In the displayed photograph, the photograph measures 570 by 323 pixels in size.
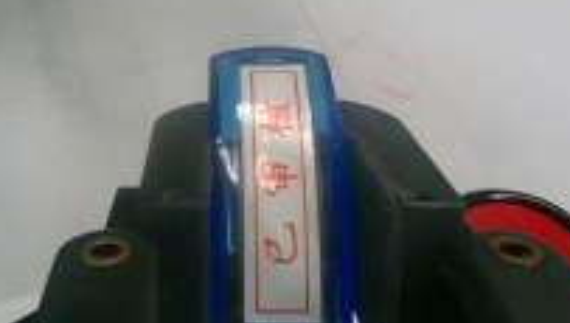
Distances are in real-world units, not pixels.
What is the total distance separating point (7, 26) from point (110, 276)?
30.0cm

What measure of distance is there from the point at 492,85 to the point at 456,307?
25.0cm

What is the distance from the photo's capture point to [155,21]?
0.325 metres

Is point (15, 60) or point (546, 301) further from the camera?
point (15, 60)

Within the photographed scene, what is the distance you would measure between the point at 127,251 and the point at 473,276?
39mm

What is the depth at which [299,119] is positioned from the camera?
0.087 metres

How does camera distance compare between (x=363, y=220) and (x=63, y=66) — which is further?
(x=63, y=66)

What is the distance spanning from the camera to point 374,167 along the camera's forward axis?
83 millimetres

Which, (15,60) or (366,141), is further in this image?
(15,60)

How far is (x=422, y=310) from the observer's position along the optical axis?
7.9cm

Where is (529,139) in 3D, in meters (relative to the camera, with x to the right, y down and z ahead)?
(0.109, -0.011, 0.287)

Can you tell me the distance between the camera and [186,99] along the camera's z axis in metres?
0.294

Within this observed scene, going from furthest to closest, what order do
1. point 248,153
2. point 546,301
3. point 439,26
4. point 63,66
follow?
point 439,26
point 63,66
point 248,153
point 546,301

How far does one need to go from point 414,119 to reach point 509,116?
0.044 meters

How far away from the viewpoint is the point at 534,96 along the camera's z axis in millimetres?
302

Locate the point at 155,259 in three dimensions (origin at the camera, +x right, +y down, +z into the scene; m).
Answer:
(-0.015, 0.011, 0.068)

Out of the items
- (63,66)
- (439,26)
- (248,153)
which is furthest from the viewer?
(439,26)

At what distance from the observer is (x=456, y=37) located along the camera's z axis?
12.75 inches

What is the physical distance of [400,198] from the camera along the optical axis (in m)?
0.076

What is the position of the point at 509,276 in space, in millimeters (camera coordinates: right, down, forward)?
(24, 12, 69)

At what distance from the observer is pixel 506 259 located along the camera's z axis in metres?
0.072

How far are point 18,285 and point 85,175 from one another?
2.17 inches
